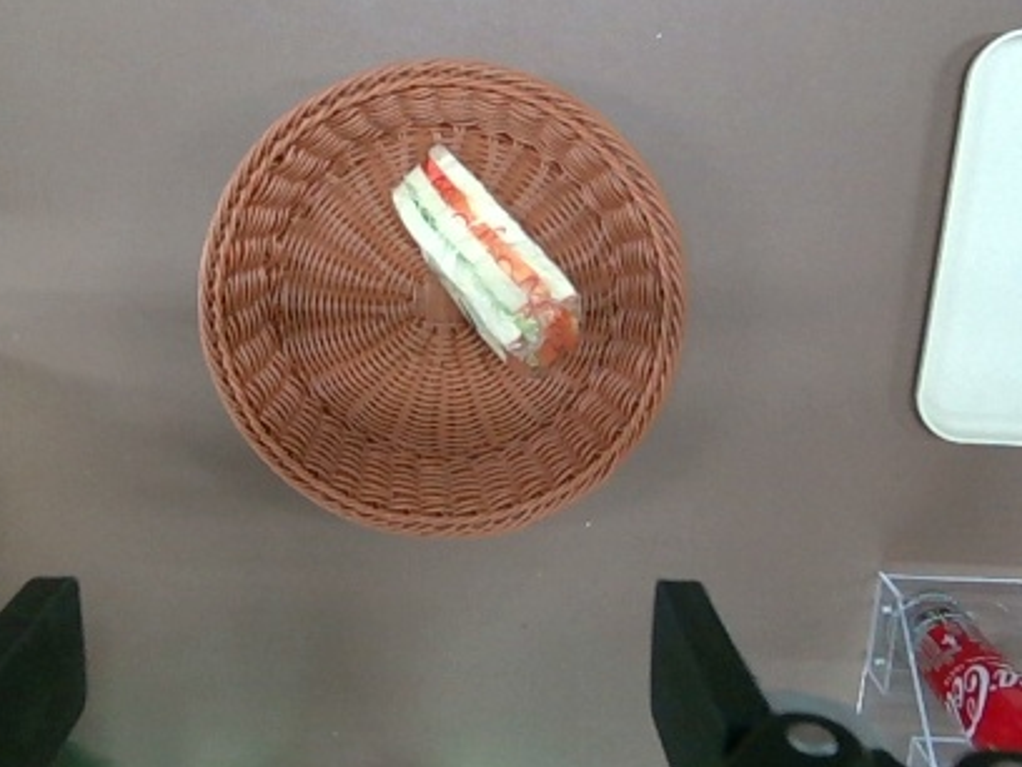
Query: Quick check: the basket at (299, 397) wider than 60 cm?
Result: No
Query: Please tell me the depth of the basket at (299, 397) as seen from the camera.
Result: 25.0 in
